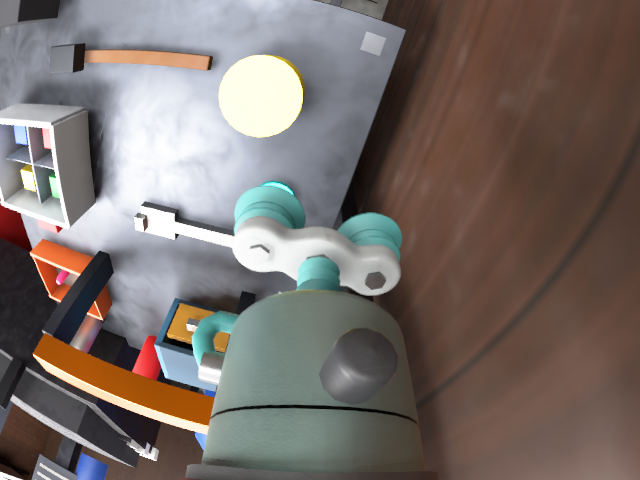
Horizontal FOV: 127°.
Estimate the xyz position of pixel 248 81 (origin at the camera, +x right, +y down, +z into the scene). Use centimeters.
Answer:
(-8.1, -18.0, 28.9)

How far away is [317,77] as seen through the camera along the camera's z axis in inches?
12.99

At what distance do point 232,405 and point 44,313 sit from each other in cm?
108.6

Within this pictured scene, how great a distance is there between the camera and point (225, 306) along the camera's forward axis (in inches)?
23.22

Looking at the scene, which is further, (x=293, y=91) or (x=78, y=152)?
(x=78, y=152)

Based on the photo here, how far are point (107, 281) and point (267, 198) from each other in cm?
60.8

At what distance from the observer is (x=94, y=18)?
246 millimetres

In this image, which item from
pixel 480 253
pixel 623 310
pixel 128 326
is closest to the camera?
pixel 623 310

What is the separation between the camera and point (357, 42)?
301 mm

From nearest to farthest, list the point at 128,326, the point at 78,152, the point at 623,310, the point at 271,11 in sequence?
the point at 623,310
the point at 271,11
the point at 78,152
the point at 128,326

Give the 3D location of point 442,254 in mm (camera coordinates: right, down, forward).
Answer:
(112, 13, 248)

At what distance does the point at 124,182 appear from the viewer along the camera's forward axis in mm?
415

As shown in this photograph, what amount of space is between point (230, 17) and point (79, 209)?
1.296 feet

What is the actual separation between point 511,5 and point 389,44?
0.542 ft

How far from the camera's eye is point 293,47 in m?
0.306

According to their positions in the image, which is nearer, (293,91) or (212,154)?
(293,91)

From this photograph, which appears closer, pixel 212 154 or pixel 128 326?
pixel 212 154

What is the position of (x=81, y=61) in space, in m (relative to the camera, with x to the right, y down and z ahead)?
(-0.355, -0.266, 0.267)

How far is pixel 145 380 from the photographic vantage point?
35.0cm

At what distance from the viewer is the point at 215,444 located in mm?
44

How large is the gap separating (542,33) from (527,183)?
0.417 feet

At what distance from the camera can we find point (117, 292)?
0.585m

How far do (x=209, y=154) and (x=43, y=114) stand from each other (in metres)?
0.302
